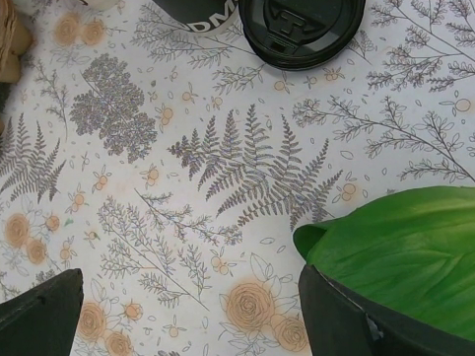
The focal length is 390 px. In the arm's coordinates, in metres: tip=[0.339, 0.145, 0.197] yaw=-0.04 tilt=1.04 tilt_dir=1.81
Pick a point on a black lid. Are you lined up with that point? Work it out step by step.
Black lid: pixel (298, 27)
Where the gripper would land, going straight down: (289, 273)
Gap right in the image ≈ 0.017 m
Gap up in the image ≈ 0.190 m
Image right, in the arm's axes = (cos(yaw), sin(yaw)) = (cos(-0.04), sin(-0.04)) = (0.999, -0.040)
Image up, in the arm's axes = (-sin(yaw), cos(yaw)) = (0.040, 0.999)
Move = gap right * image right + gap up * image up = 0.017 * (0.999, -0.040) + 0.190 * (0.040, 0.999) = (0.025, 0.189) m
Target = tip + move = (0.339, 0.145) + (0.025, 0.189) = (0.364, 0.334) m
Length of the move = sqrt(0.025^2 + 0.189^2) = 0.191 m
Lined up (within 0.02 m)? 0.191 >= 0.02, so no
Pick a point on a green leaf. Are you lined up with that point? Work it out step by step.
Green leaf: pixel (425, 252)
Where the gripper would land, going straight down: (289, 273)
Gap right in the image ≈ 0.091 m
Gap up in the image ≈ 0.013 m
Image right, in the arm's axes = (cos(yaw), sin(yaw)) = (cos(-0.04), sin(-0.04)) = (0.999, -0.040)
Image up, in the arm's axes = (-sin(yaw), cos(yaw)) = (0.040, 0.999)
Move = gap right * image right + gap up * image up = 0.091 * (0.999, -0.040) + 0.013 * (0.040, 0.999) = (0.091, 0.009) m
Target = tip + move = (0.339, 0.145) + (0.091, 0.009) = (0.430, 0.154) m
Length of the move = sqrt(0.091^2 + 0.009^2) = 0.091 m
Lined up (within 0.02 m)? 0.091 >= 0.02, so no
